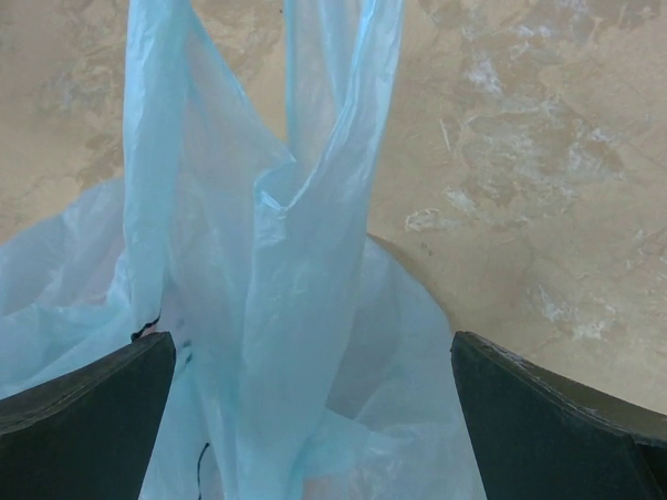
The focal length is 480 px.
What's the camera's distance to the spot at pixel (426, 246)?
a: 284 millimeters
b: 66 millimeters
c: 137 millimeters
a: 284 millimeters
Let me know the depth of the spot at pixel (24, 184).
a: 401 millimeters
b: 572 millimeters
a: 401 millimeters
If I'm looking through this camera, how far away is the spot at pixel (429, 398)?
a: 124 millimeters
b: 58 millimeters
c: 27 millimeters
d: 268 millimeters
d: 268 millimeters
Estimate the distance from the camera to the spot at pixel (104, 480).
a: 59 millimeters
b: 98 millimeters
b: 98 millimeters
